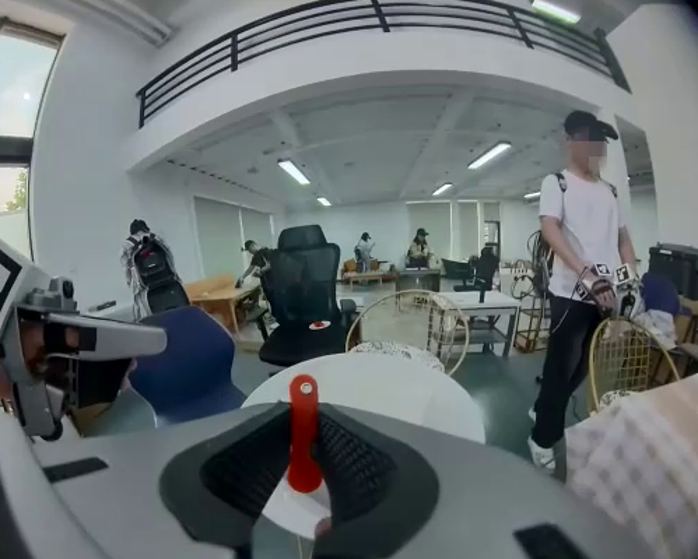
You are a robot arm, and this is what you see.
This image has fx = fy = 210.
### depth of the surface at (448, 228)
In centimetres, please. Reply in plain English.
Along the camera's viewing axis, the surface at (448, 228) is 559.7 centimetres out.

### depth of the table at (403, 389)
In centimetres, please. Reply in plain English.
Along the camera's viewing axis, the table at (403, 389) is 34.9 centimetres out.

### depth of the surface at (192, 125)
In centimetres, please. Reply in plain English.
Along the camera's viewing axis, the surface at (192, 125) is 148.5 centimetres out.

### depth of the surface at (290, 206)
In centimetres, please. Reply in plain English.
Along the camera's viewing axis, the surface at (290, 206) is 547.8 centimetres out.

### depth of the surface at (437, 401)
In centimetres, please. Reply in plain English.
Along the camera's viewing axis, the surface at (437, 401) is 39.0 centimetres out.

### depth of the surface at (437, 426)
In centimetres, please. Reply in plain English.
Along the camera's viewing axis, the surface at (437, 426) is 32.6 centimetres out.

